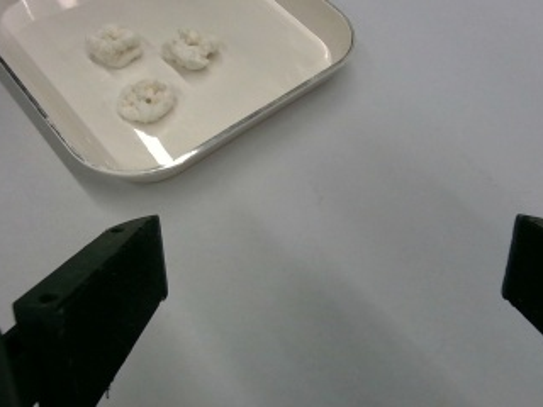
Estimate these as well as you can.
**Question:** Let me know whether pixel x=257, y=175 is farther from the camera than 100 mm. Answer in JSON.
**Answer:** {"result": true}

**Question:** Is the distance from the camera to pixel x=418, y=306 greater than the distance to pixel x=397, y=63? Answer in JSON.
**Answer:** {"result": false}

**Question:** What is the depth separation between pixel x=479, y=299 and pixel x=46, y=55, the farther of the two? I need it in millimetres. Roughly is fine. Answer in JSON.
**Answer:** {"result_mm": 37}

**Question:** distance from camera to pixel x=192, y=302? I need it in millimetres. Roughly is fine. Answer in JSON.
**Answer:** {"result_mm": 141}

**Question:** please estimate depth for pixel x=282, y=134
I need it in millimetres. Roughly is fine. Answer in JSON.
**Answer:** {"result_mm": 179}

**Question:** In three-dimensional space, how far apart are pixel x=46, y=55 and pixel x=192, y=302? I need it in millimetres. Roughly is fine. Answer in JSON.
**Answer:** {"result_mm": 143}

